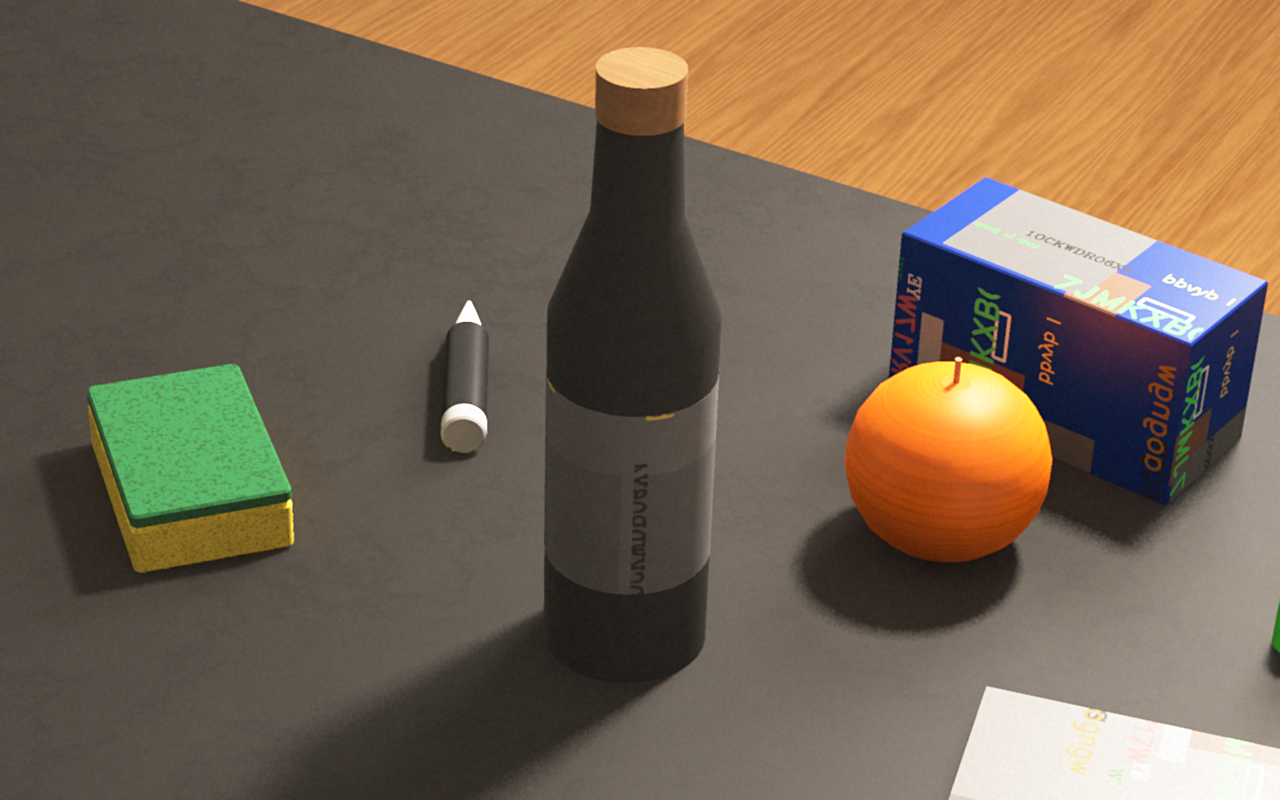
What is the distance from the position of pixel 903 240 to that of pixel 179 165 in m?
0.38

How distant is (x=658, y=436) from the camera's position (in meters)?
0.94

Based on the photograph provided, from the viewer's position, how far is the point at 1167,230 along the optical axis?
311.1 cm

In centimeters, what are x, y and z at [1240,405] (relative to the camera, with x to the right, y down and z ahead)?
(24.5, 0.2, 112.8)

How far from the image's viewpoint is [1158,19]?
3577mm

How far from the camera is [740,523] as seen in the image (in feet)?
3.56

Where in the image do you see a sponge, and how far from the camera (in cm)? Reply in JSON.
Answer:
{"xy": [189, 468], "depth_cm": 105.7}

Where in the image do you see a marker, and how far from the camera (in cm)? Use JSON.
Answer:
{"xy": [465, 384], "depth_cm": 112.9}

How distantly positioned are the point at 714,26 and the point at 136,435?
2.51 meters

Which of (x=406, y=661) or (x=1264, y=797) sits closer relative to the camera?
(x=1264, y=797)

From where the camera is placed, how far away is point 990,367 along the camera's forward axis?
3.701ft

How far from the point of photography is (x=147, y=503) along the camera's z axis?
40.82 inches

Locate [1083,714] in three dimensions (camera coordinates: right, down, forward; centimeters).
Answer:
(15.6, 11.1, 97.6)

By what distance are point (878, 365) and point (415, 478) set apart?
21.3 centimetres

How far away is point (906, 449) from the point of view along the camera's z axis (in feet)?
3.37

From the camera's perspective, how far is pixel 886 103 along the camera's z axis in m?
3.35

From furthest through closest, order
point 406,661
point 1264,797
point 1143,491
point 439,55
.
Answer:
1. point 439,55
2. point 1143,491
3. point 406,661
4. point 1264,797

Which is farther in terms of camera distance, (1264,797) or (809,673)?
(809,673)

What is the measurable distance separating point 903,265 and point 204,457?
29.4 cm
